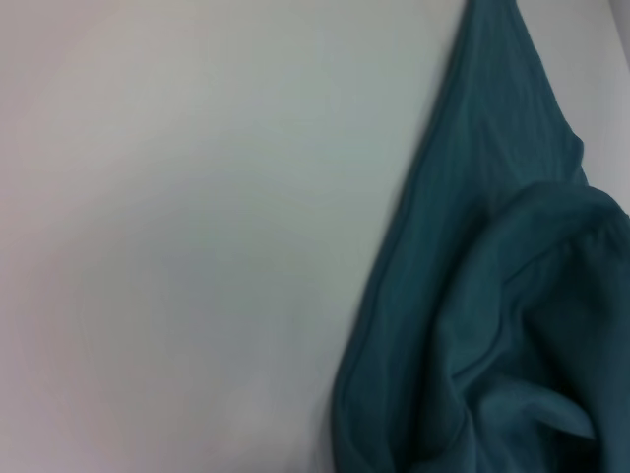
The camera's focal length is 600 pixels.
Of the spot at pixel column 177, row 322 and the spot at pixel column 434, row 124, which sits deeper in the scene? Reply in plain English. That's the spot at pixel column 434, row 124.
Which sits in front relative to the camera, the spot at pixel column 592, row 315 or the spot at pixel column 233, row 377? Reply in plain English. Should be the spot at pixel column 233, row 377.
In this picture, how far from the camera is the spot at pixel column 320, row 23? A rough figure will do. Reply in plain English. Depth: 23 centimetres.
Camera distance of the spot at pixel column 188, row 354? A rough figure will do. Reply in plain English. Roughly 15 centimetres.
